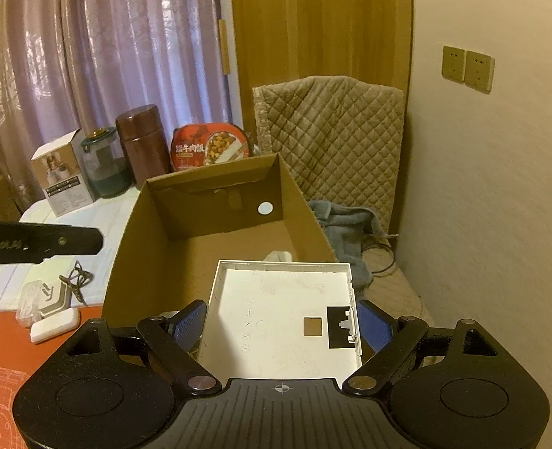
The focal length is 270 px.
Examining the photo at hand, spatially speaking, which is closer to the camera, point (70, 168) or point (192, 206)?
point (192, 206)

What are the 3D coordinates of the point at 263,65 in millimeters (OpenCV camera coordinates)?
(-32, -389, 594)

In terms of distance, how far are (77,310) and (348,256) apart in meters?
0.69

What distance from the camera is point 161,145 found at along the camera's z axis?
0.59 m

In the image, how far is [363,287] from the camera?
0.72 meters

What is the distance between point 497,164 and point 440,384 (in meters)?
0.62

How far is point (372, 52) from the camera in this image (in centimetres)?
61.0

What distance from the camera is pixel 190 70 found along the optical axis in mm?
1226

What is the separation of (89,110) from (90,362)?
1.61 m

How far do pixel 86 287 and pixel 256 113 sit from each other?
1.744 ft

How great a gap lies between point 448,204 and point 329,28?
55.7 cm

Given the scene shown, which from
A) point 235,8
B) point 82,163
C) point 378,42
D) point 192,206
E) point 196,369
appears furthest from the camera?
point 378,42

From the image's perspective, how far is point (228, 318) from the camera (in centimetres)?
13.7

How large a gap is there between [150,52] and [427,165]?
4.448ft

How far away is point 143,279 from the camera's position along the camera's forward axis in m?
0.31

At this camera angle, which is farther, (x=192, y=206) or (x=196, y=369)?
(x=192, y=206)

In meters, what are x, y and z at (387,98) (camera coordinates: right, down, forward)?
(0.292, -0.337, 0.634)

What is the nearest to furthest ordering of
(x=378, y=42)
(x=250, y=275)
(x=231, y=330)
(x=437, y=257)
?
(x=231, y=330) → (x=250, y=275) → (x=378, y=42) → (x=437, y=257)

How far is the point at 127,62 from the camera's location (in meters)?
1.11

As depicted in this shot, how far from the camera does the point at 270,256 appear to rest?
357 mm

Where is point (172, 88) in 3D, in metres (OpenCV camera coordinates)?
(-0.531, -0.706, 1.228)

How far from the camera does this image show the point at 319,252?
0.28 metres

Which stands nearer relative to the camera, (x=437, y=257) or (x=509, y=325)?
(x=509, y=325)
